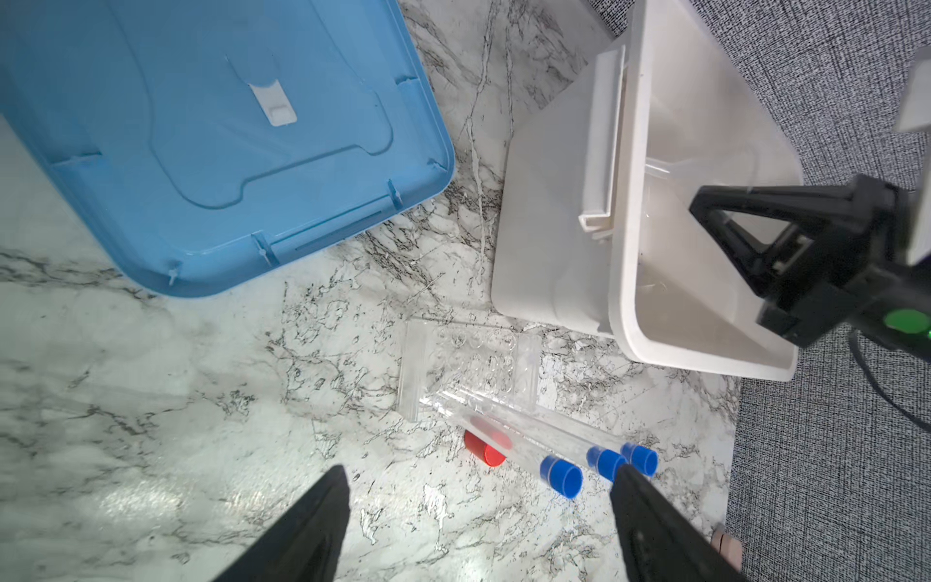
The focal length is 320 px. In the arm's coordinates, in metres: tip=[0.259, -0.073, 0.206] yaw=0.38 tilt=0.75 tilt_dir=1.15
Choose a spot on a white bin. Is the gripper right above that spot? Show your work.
White bin: at (609, 263)
Spot straight below the gripper: (335, 373)
Error right in the image ≈ 0.126 m
Error up in the image ≈ 0.073 m
Image right, in the arm's axes = (cos(yaw), sin(yaw)) = (cos(0.38), sin(0.38)) = (0.929, 0.371)
Image up, in the arm's axes = (-sin(yaw), cos(yaw)) = (-0.371, 0.929)
Move = error right × image right + error up × image up = 0.126 × (0.929, 0.371) + 0.073 × (-0.371, 0.929) = (0.090, 0.115) m
Target = tip + move = (0.259, -0.073) + (0.090, 0.115) = (0.349, 0.042) m
Distance to move = √(0.090² + 0.115²) = 0.146 m
Lined up (within 0.02 m)? 0.146 ≥ 0.02, so no
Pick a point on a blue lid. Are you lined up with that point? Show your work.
Blue lid: at (560, 474)
Spot straight below the gripper: (335, 373)
Error right in the image ≈ 0.079 m
Error up in the image ≈ -0.033 m
Image right, in the arm's axes = (cos(yaw), sin(yaw)) = (cos(0.38), sin(0.38)) = (0.929, 0.371)
Image up, in the arm's axes = (-sin(yaw), cos(yaw)) = (-0.371, 0.929)
Move = error right × image right + error up × image up = 0.079 × (0.929, 0.371) + (-0.033) × (-0.371, 0.929) = (0.086, -0.001) m
Target = tip + move = (0.259, -0.073) + (0.086, -0.001) = (0.345, -0.074) m
Distance to move = √(0.086² + (-0.001)²) = 0.086 m
Lined up (within 0.02 m)? 0.086 ≥ 0.02, so no
